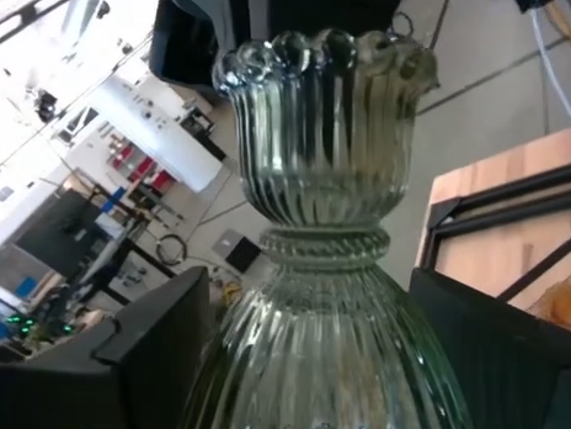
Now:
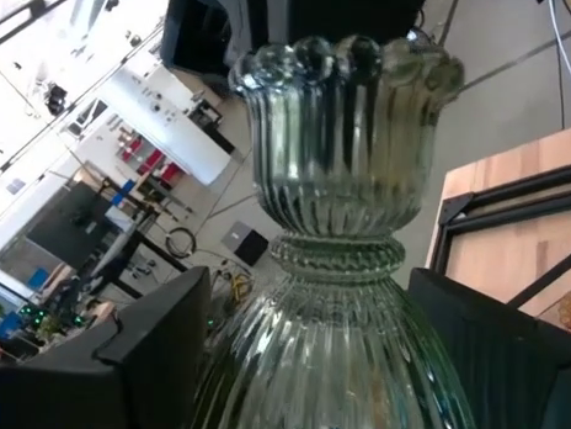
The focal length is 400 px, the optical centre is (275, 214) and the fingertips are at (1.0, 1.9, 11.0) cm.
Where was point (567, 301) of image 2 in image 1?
[548, 296]
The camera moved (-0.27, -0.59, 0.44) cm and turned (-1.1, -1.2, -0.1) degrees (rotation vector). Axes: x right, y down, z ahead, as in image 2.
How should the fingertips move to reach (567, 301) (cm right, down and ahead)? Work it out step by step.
Same point in image 1: (548, 296)
Lens distortion: small
With the camera's turn undone = (548, 296) rotated by (1.1, 1.2, 0.1) degrees = (559, 290)
Parallax in y = 290 - 301 = -11 px
Pixels from centre = 290 - 214 = 76 px
Depth = (focal length * move down - pixels from centre * move ahead) / parallax = (400 * (-0.59) - 76 * 0.44) / (-11) = (-236 - 33.44) / (-11) = -269.44 / (-11) = 24.5 cm
Right of the camera ~ 18.2 cm
Down from the camera ~ 5.4 cm
From the fingertips = (right, down, depth) - fingertips = (18.2, 5.4, 24.5) - (1.0, 1.9, 11.0) = (17.2, 3.5, 13.5) cm
Between the fingers? no
